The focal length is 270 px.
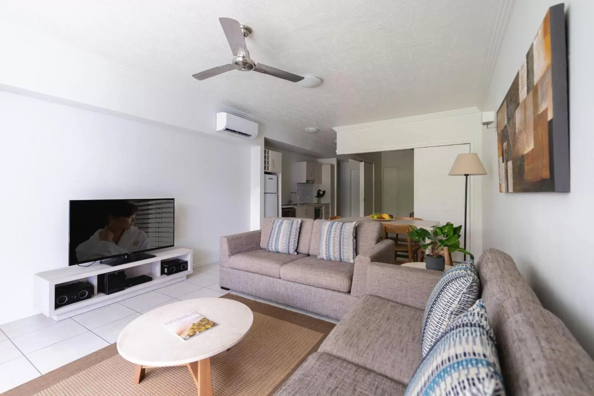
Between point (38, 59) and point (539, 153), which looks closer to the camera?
point (539, 153)

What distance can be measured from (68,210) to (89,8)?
189 cm

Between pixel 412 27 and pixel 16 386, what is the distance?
143 inches

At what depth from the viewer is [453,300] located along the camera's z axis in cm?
108

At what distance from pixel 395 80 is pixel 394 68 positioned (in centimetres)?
33

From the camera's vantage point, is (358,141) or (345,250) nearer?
(345,250)

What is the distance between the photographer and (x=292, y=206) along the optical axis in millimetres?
6469

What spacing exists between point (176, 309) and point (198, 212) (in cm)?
251

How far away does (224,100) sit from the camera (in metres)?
3.87

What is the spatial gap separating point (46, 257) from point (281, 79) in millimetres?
3037

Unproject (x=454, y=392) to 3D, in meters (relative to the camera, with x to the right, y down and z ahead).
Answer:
(0.32, 0.40, 0.55)

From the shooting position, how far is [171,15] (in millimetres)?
2023

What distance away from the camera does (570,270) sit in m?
0.93

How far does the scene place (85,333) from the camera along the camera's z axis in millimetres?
2230

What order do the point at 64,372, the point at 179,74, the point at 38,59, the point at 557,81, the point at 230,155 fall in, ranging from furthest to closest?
the point at 230,155, the point at 179,74, the point at 38,59, the point at 64,372, the point at 557,81

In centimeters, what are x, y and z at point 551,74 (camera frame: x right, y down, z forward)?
(93, -45, 98)

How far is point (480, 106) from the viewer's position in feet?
12.7

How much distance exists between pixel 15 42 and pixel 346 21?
2741 millimetres

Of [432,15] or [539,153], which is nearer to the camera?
[539,153]

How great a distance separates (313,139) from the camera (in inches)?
253

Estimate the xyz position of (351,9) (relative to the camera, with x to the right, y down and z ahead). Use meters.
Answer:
(0.39, -1.36, 1.93)

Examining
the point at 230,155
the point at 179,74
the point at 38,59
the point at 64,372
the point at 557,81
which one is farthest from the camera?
the point at 230,155

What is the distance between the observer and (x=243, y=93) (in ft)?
11.7
